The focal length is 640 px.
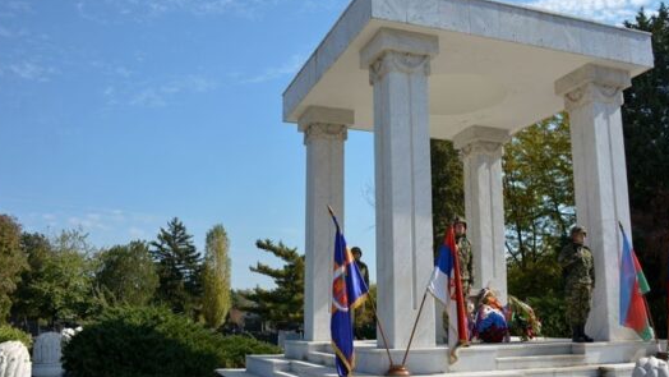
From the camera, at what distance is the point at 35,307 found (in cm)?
4503

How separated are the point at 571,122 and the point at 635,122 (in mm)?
15086

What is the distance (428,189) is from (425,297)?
147cm

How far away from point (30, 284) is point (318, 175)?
40067 mm

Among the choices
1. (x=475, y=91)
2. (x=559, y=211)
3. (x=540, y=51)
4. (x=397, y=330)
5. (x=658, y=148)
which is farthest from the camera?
(x=559, y=211)

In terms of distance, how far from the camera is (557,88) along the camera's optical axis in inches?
434

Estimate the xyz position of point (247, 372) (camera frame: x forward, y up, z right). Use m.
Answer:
(12.82, -3.67, -1.74)

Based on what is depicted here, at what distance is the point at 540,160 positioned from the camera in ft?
90.1

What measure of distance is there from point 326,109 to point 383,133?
13.4 feet

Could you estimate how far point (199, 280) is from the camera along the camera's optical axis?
53.1 m

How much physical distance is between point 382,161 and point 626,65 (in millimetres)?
4567

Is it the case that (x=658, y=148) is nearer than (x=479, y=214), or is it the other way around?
(x=479, y=214)

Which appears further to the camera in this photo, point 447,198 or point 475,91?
point 447,198

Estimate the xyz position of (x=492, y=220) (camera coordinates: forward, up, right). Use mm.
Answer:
(13828, -694, 3438)

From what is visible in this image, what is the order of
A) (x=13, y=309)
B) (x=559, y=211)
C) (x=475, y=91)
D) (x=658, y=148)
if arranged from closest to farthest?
1. (x=475, y=91)
2. (x=658, y=148)
3. (x=559, y=211)
4. (x=13, y=309)

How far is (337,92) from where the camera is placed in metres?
11.9

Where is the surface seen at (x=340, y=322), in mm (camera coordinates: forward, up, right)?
(7635, -1600, 71)

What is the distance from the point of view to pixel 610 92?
33.8 feet

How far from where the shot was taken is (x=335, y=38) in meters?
10.1

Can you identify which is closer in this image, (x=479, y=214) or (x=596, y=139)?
(x=596, y=139)

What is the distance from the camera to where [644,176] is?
77.7 feet

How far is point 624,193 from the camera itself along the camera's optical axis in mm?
10019

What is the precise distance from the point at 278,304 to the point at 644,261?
19.1 m
